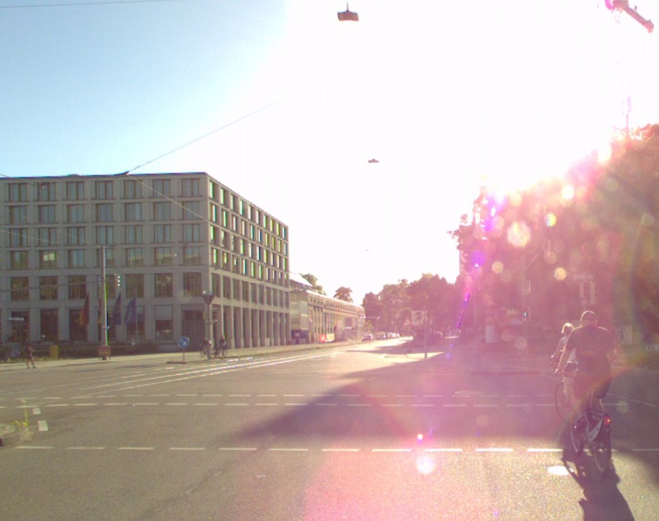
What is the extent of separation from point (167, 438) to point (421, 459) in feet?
13.5

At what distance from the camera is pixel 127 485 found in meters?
6.56

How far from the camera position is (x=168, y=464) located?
24.9ft

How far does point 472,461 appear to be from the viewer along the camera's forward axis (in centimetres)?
701

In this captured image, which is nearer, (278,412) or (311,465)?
(311,465)

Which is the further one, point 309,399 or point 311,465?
point 309,399

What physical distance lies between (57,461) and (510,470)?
18.2 ft

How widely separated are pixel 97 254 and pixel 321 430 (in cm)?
8352

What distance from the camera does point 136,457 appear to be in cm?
797

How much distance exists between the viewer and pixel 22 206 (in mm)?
90787

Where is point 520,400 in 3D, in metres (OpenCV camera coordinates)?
(4.32, 3.09, 13.03)

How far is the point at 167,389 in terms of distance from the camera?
58.1 feet

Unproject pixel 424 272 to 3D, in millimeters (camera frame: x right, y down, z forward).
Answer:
(12417, 1492, 76698)

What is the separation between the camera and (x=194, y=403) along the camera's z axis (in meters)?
14.2

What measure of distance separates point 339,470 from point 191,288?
79809 millimetres

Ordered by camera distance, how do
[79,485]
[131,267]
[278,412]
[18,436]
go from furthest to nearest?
[131,267]
[278,412]
[18,436]
[79,485]

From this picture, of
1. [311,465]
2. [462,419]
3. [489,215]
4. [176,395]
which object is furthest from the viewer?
[489,215]

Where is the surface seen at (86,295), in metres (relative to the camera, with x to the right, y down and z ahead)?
(-27.86, 4.62, 80.69)

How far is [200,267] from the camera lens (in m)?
84.5

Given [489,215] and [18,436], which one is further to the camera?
[489,215]

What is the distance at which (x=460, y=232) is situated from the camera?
49377 millimetres

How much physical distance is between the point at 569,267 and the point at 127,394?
29765mm

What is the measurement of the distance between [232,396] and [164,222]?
241ft
